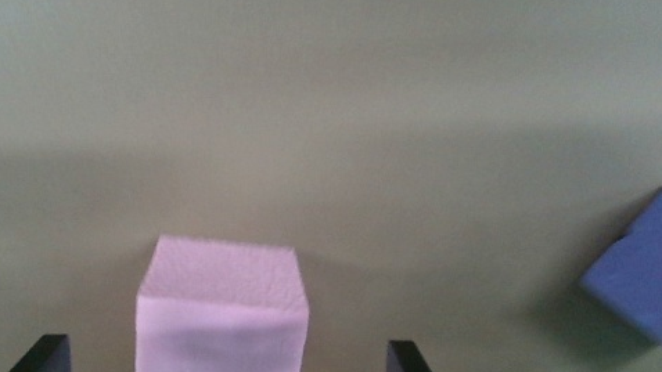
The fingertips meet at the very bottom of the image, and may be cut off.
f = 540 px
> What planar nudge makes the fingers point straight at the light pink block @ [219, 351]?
0.4 centimetres to the left and 0.0 centimetres up.
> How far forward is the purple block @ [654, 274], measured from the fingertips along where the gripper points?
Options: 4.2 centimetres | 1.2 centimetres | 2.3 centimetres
4.2 centimetres
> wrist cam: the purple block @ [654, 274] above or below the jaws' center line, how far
1.6 centimetres up.
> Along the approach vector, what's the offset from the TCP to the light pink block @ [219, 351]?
0.9 centimetres.
